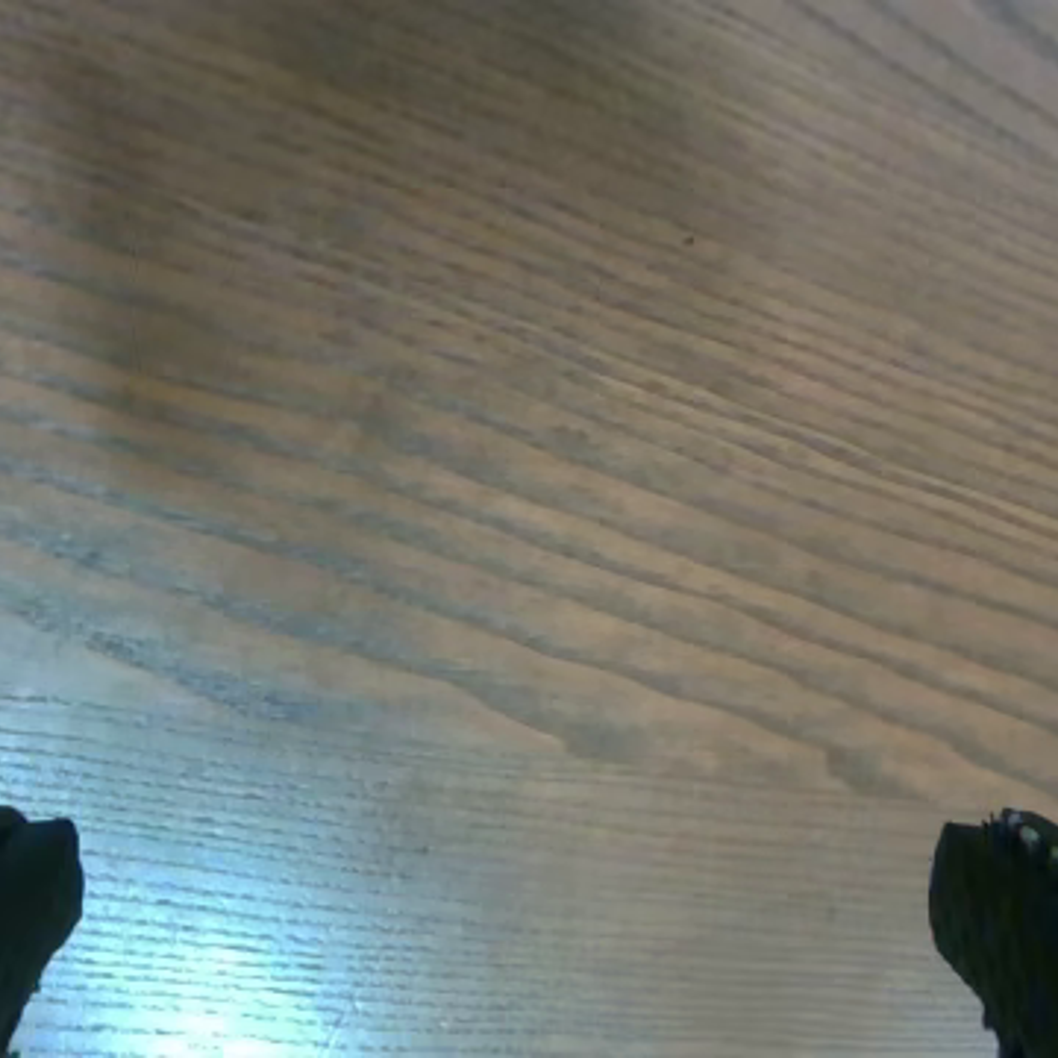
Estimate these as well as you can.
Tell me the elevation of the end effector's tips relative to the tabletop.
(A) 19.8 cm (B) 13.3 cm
B
